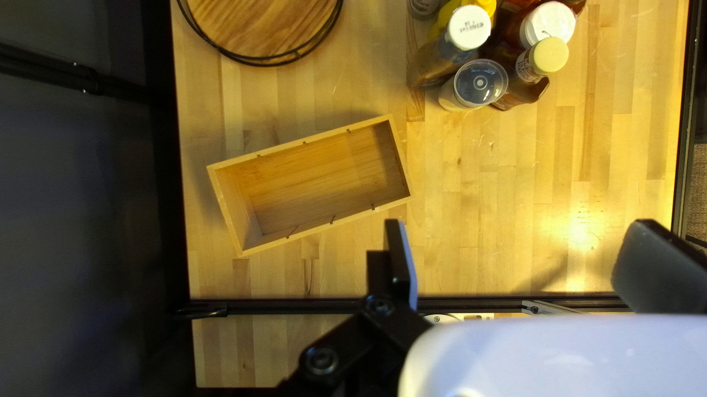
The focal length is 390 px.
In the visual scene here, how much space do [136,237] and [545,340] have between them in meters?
0.789

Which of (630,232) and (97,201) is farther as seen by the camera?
(97,201)

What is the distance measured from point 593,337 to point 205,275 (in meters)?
0.635

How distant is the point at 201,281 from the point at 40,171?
0.271 metres

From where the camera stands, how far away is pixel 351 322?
4.20 inches

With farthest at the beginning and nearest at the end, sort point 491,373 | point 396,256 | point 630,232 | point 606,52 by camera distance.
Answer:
point 606,52, point 630,232, point 396,256, point 491,373

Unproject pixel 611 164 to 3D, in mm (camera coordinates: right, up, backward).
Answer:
(399, 64, -593)

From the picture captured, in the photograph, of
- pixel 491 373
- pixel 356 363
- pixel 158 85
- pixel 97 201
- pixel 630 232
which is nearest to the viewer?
pixel 491 373

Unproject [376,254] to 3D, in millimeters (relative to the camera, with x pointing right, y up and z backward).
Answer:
(9, -17, -135)

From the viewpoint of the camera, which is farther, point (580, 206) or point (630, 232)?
point (580, 206)

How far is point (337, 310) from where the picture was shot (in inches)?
24.32

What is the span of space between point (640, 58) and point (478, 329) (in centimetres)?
68.4

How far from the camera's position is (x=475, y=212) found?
0.608m

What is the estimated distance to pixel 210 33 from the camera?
0.561 m

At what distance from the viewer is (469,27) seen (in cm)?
37.6

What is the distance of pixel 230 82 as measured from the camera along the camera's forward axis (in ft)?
1.951

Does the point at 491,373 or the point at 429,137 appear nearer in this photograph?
the point at 491,373

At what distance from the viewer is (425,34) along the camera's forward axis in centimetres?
57.8

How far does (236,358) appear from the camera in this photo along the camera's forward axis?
0.652 metres

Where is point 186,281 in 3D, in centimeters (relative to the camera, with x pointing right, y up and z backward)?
(-28.9, -13.3, -67.8)

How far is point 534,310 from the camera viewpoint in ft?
1.993

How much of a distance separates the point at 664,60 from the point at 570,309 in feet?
1.309

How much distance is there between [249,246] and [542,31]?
0.438 meters
